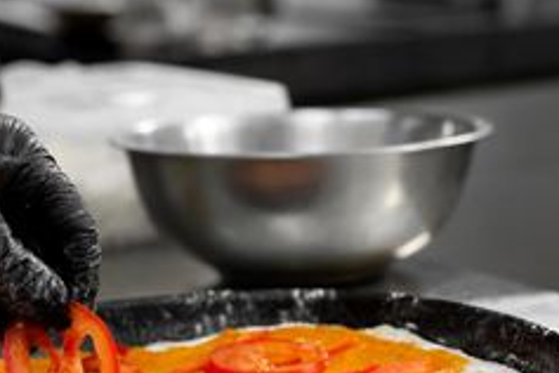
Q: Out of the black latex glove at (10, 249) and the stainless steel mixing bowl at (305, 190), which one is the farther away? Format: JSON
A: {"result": "stainless steel mixing bowl"}
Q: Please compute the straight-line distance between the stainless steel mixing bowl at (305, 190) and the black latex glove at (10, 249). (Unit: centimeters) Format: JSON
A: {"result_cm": 26.5}
